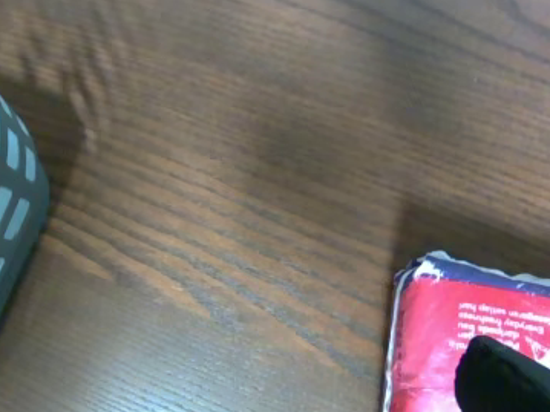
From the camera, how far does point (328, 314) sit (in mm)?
278

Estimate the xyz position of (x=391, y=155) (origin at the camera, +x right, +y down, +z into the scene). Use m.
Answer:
(0.066, -0.030, 0.297)

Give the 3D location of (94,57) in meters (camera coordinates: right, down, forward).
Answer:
(-0.117, -0.097, 0.308)

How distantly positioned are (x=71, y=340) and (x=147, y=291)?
2.02 inches

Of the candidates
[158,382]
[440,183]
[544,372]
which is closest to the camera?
[544,372]

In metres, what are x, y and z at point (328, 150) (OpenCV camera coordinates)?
(0.030, -0.033, 0.297)

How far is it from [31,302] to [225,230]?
0.396 feet

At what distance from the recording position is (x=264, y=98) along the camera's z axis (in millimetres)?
304

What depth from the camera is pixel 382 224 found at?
28.9 cm

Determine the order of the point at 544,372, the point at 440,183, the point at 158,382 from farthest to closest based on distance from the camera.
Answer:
the point at 440,183 > the point at 158,382 > the point at 544,372

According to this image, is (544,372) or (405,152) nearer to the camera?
(544,372)

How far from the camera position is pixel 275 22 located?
1.033 ft

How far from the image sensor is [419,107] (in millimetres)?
303

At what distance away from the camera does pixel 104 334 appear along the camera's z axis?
273 mm

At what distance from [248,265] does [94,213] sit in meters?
0.097

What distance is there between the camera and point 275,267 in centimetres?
28.2

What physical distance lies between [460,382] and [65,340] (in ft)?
0.764

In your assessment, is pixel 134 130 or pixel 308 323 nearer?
pixel 308 323

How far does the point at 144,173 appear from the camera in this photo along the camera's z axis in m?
0.292

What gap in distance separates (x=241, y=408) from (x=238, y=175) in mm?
128

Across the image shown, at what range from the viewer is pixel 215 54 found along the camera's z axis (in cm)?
31.0

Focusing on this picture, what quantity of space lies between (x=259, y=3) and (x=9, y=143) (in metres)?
0.184
